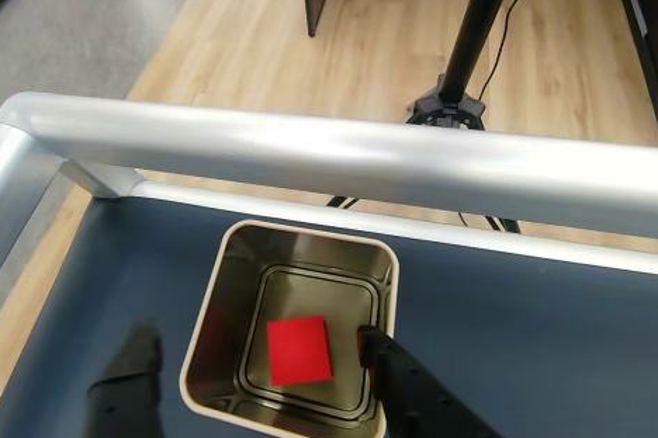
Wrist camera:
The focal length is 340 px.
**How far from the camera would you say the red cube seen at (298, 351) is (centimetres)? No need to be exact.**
Approx. 17 centimetres.

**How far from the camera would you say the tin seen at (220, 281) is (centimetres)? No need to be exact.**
Approx. 15 centimetres.

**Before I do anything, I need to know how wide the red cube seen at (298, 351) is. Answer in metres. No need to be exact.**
Approx. 0.03 metres.

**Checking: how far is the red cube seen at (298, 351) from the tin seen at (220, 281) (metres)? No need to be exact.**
Approx. 0.06 metres.

